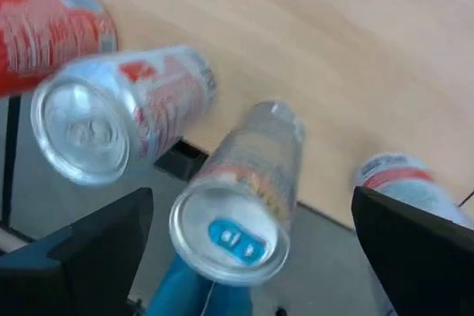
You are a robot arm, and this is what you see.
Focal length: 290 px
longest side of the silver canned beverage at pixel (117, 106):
12 centimeters.
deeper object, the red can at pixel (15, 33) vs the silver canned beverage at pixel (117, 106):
The red can.
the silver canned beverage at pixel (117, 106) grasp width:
6 centimeters.
